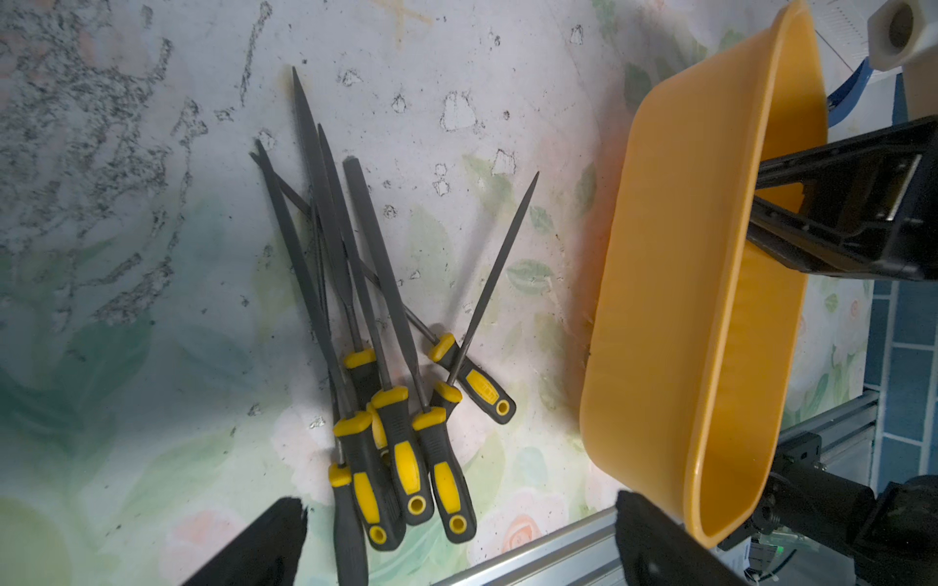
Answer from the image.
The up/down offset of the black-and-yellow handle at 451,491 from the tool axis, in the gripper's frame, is 53 mm down.
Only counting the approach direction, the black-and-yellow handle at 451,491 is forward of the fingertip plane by 38 mm.
